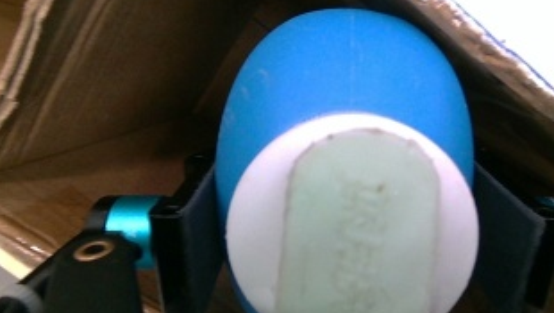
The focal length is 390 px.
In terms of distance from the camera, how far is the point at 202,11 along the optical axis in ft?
0.518

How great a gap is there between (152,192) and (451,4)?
0.381 feet

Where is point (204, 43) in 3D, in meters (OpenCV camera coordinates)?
(-0.033, -0.052, 0.185)

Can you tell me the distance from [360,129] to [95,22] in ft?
0.246

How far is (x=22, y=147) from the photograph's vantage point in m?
0.105

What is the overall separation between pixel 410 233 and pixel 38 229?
87 mm

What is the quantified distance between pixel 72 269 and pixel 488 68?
81mm

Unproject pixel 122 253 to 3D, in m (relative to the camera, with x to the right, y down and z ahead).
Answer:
(-0.027, 0.017, 0.069)

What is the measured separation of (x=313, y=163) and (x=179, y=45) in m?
0.114

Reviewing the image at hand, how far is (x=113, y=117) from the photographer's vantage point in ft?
0.476

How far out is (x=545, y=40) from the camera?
20.9cm

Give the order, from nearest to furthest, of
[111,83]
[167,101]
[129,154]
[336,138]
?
[336,138] → [111,83] → [129,154] → [167,101]

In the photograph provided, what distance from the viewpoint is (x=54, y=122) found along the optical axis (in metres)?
0.113

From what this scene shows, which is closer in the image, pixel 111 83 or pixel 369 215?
pixel 369 215

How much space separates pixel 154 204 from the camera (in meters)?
0.080

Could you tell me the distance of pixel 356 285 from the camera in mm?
66

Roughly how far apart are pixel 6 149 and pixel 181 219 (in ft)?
0.182

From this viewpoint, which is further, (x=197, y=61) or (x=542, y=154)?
(x=197, y=61)

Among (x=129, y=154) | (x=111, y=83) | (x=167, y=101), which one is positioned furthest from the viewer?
(x=167, y=101)

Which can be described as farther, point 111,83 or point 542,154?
point 111,83

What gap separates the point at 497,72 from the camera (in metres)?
0.070

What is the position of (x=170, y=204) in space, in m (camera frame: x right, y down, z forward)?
(-0.021, 0.010, 0.078)

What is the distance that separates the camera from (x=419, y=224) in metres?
0.064
